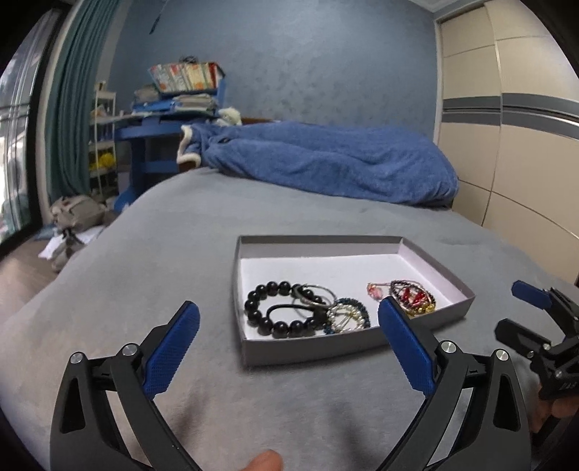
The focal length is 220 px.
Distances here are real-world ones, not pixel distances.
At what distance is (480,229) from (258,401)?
1.020 m

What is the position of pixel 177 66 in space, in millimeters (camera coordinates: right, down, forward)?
(-847, -1301, 1136)

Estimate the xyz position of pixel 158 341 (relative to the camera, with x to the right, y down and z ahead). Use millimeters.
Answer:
(-51, 40, 70)

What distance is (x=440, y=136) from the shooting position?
1581mm

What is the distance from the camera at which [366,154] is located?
1.022 metres

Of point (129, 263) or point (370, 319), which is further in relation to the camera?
point (129, 263)

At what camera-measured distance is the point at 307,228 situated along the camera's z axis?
47.1 cm

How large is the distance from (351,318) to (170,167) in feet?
5.708

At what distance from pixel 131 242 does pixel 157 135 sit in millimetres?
1267

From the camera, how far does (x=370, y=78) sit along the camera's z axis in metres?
1.432

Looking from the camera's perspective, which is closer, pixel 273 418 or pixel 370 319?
pixel 273 418

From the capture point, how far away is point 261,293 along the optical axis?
24.1cm

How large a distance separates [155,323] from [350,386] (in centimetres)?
18.9

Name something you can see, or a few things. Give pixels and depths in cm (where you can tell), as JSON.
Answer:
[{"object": "rumpled blue fleece blanket", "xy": [325, 162], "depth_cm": 94.6}, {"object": "pearly clip", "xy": [347, 319], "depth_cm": 22.4}, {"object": "pink charm", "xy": [374, 291], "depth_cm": 26.9}, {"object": "beige wardrobe", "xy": [506, 145]}, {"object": "round black bead bracelet", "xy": [255, 317]}, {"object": "soft grey bedcover", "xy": [189, 253], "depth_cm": 31.4}]

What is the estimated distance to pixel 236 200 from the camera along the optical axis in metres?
0.608

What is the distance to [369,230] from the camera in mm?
508

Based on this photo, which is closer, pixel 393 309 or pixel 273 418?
pixel 393 309

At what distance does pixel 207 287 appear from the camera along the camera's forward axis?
9.89 inches
